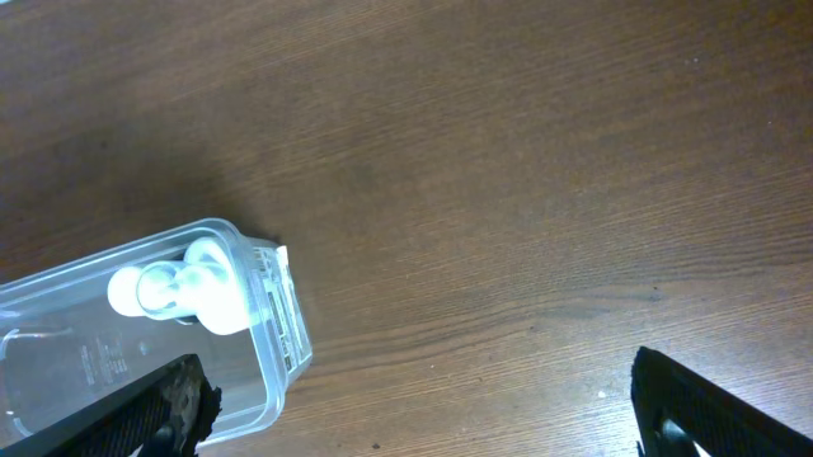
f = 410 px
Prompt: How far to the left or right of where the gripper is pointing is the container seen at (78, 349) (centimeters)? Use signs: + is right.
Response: -29.4

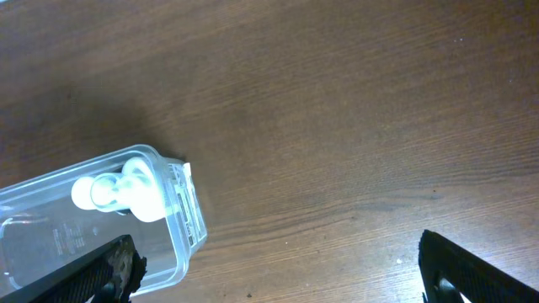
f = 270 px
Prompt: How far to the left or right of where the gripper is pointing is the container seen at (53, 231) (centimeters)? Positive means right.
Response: -29.2

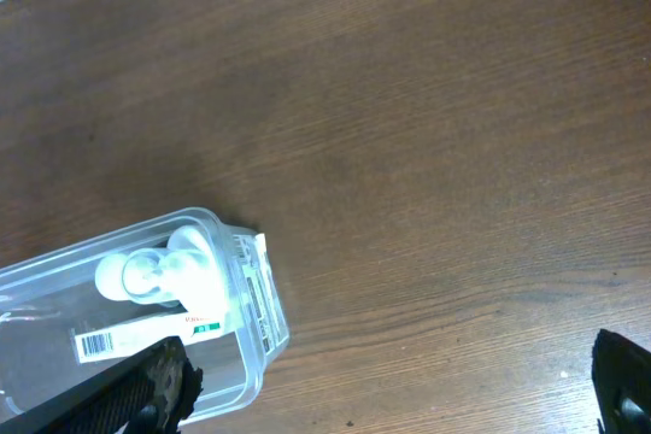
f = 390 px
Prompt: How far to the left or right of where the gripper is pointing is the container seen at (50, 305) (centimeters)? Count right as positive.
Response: -31.3

